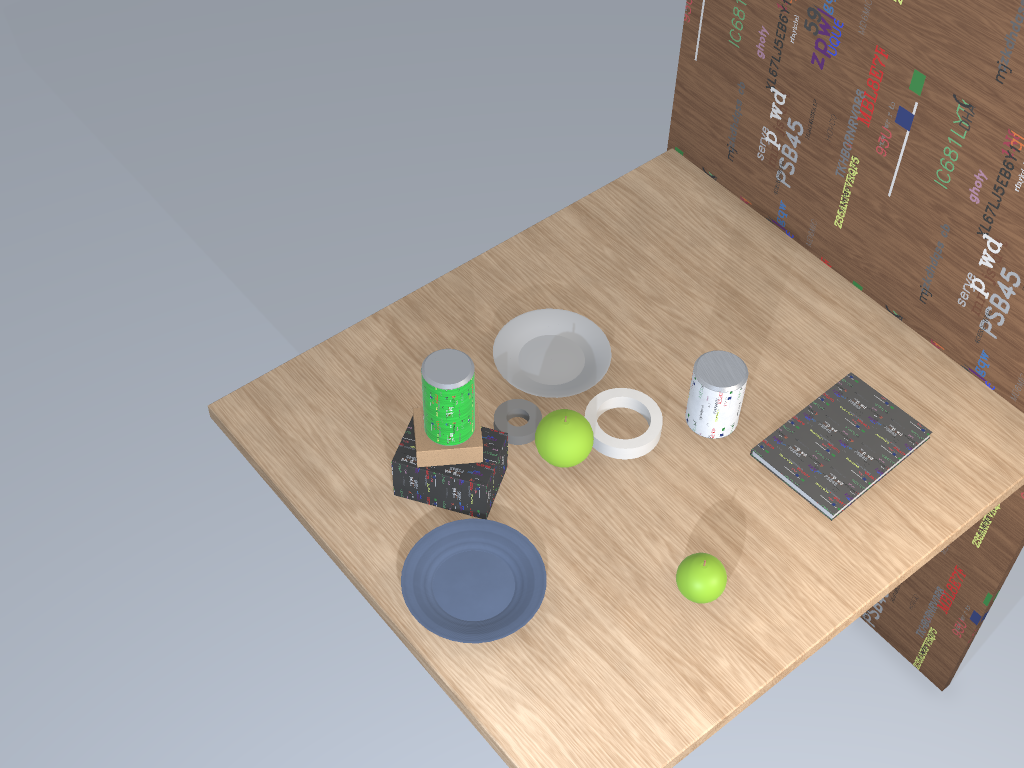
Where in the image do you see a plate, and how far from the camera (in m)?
[473, 581], 1.787 m

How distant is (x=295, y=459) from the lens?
191.3 cm

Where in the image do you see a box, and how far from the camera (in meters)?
[453,480], 1.807 meters

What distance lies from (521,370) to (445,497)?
26.4 centimetres

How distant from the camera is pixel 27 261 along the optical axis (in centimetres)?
314.8

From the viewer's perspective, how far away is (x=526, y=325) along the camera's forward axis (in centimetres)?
206.1

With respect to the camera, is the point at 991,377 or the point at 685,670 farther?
the point at 991,377

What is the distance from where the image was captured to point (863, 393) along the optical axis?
1.99 meters

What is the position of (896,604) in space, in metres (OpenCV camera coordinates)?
(0.682, 0.391, 2.473)

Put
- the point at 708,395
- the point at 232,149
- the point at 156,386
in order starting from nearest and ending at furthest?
the point at 708,395, the point at 156,386, the point at 232,149

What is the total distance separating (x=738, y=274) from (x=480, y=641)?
2.501 ft

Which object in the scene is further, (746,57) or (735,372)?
(746,57)

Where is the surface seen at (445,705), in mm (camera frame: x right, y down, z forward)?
(-117, 567, 2460)

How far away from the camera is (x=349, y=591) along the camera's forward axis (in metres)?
2.61

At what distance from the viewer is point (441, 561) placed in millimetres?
1804

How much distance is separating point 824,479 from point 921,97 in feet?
1.72

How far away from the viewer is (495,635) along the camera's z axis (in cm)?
172.2

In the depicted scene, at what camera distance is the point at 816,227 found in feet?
7.05

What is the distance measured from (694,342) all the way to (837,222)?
0.29 meters
